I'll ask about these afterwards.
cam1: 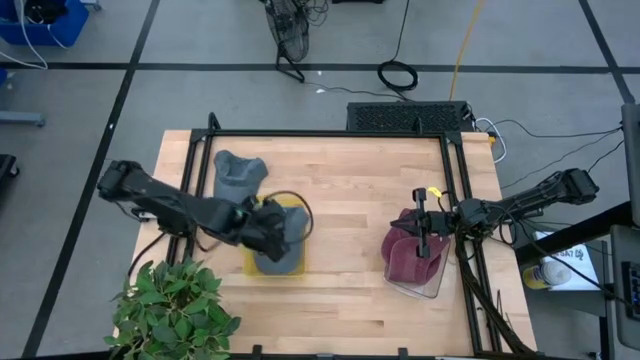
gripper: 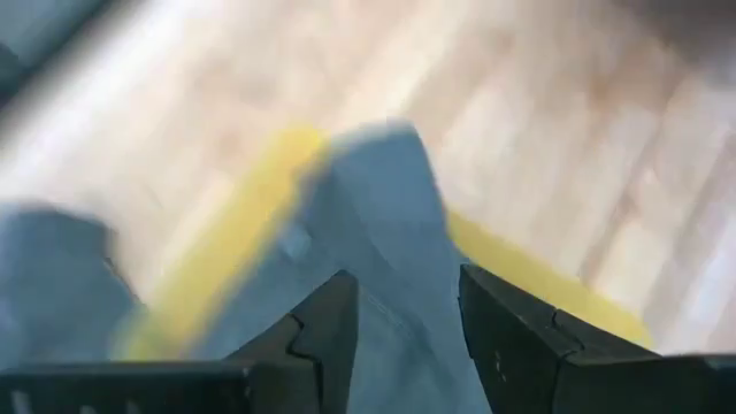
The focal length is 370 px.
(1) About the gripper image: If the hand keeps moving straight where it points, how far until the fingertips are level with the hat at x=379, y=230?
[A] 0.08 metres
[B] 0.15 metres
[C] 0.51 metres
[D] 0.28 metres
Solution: B
